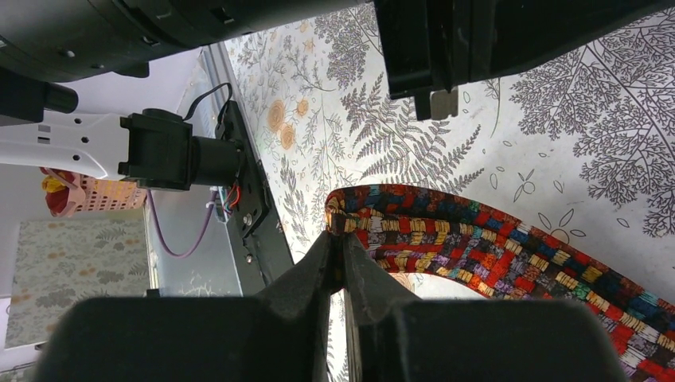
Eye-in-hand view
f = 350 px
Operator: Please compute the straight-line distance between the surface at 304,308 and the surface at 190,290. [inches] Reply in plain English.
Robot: The straight-line distance between the surface at 304,308 and the surface at 190,290 is 23.8 in.
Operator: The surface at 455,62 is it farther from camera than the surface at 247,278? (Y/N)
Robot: N.
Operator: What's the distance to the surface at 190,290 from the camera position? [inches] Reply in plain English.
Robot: The surface at 190,290 appears at a camera distance of 23.6 in.
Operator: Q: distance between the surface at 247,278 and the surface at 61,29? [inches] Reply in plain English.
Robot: The surface at 247,278 and the surface at 61,29 are 15.1 in apart.
